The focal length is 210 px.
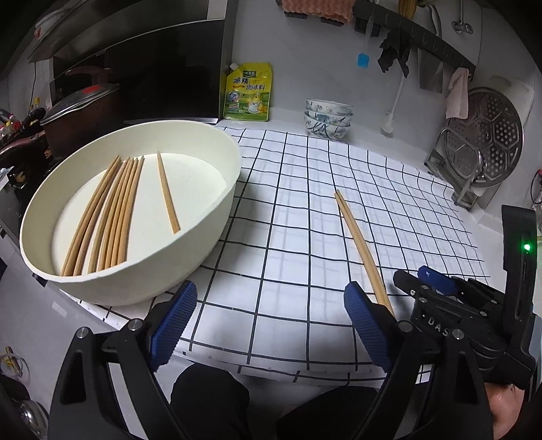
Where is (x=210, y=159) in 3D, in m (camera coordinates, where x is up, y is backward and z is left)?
(0.098, -0.282, 0.087)

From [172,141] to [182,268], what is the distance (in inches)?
9.30

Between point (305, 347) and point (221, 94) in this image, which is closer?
point (305, 347)

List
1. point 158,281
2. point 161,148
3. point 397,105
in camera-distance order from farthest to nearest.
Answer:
1. point 397,105
2. point 161,148
3. point 158,281

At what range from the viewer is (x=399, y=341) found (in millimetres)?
63

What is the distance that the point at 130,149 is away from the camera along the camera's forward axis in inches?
10.79

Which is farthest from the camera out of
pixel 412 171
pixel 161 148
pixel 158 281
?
pixel 412 171

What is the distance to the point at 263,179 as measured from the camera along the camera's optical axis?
31.7 centimetres

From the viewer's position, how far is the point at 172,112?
0.479 m

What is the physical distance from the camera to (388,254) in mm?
243

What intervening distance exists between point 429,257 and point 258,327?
0.269 meters

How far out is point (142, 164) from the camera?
272mm

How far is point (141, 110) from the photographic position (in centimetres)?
47.1

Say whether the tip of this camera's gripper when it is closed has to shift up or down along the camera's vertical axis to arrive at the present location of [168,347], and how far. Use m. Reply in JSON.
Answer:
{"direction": "down", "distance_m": 0.018}

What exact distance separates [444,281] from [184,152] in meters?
0.395

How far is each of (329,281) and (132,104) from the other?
2.303 ft

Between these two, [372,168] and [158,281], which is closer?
[158,281]

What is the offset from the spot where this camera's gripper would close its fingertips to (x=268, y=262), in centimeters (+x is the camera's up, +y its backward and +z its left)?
(-0.2, -8.3, 0.3)

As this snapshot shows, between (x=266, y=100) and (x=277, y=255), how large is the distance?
1.519 ft

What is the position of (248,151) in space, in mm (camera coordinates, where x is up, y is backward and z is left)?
(142, -373, 43)

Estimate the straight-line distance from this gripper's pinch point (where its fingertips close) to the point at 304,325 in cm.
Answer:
7.1

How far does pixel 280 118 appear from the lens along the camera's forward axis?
53.4 cm

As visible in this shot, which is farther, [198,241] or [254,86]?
[254,86]

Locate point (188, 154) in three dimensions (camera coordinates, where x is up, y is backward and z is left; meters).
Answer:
(0.117, -0.299, 0.132)

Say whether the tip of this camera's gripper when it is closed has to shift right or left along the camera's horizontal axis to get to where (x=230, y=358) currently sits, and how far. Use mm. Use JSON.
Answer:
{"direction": "left", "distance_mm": 31}

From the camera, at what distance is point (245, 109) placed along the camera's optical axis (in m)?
0.498

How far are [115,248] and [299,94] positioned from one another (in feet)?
1.828
